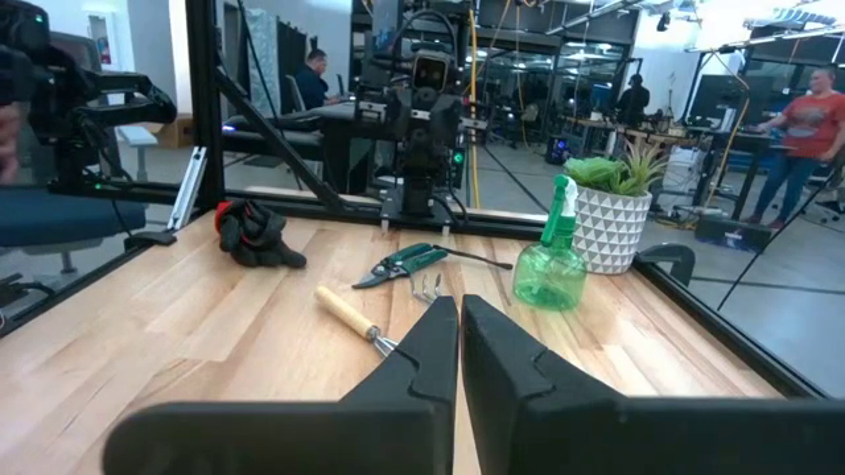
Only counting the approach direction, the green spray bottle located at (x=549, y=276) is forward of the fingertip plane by 364 millimeters.
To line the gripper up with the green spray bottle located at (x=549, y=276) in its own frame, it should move 144 millimeters to the right and 162 millimeters down.
